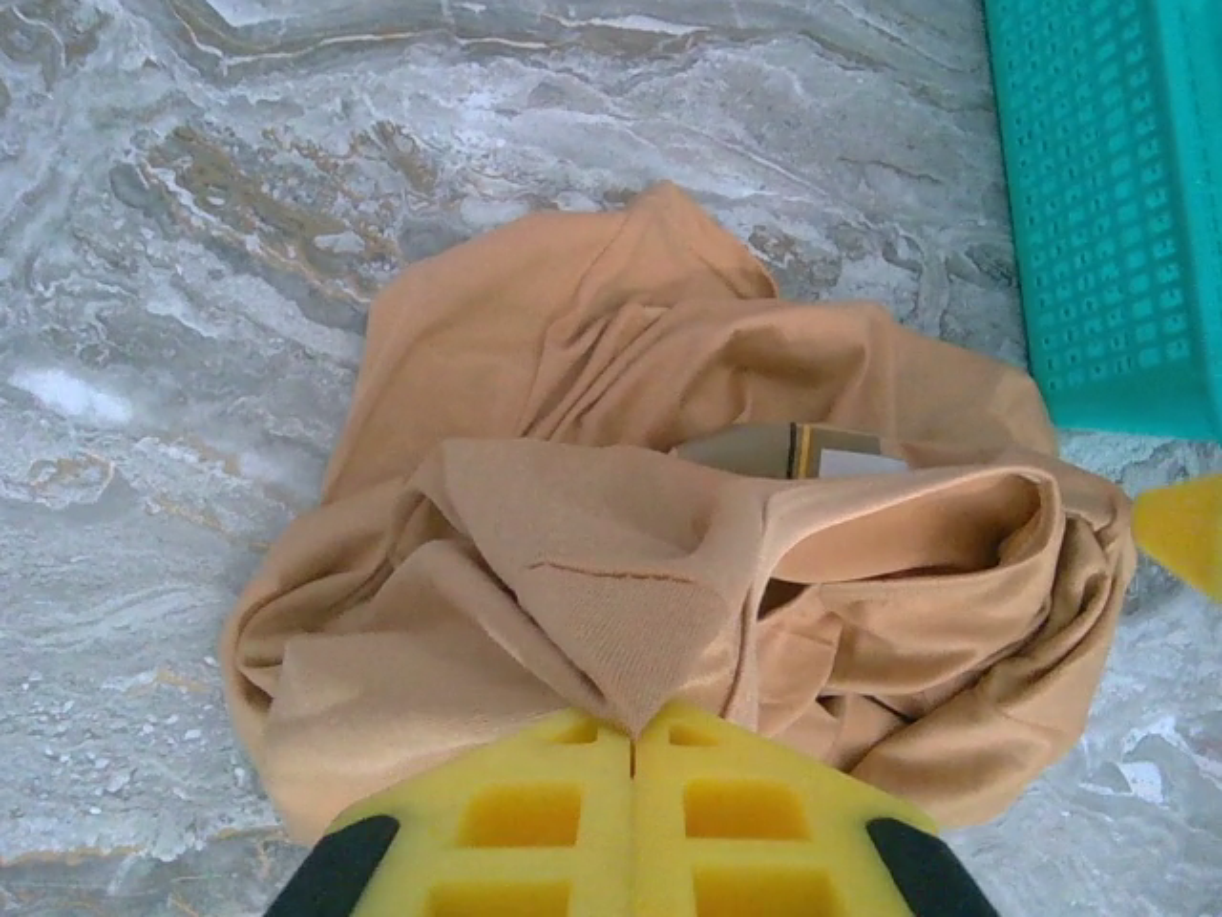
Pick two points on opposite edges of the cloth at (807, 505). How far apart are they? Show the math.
Physical size ≈ 28.8 cm
Edge pixels: (299, 518), (1123, 497)
Apparent size = √((1123 − 299)² + (518 − 497)²) = 824 px
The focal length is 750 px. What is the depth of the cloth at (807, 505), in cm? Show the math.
Distance = focal length × physical size ÷ apparent size = 750 × 28.8 ÷ 824 = 26.2 cm
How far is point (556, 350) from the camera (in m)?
0.277
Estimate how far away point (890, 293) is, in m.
0.358
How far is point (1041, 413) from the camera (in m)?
0.360
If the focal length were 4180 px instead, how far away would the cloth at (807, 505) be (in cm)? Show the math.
Distance = focal length × physical size ÷ apparent size = 4180 × 28.8 ÷ 824 = 146.1 cm
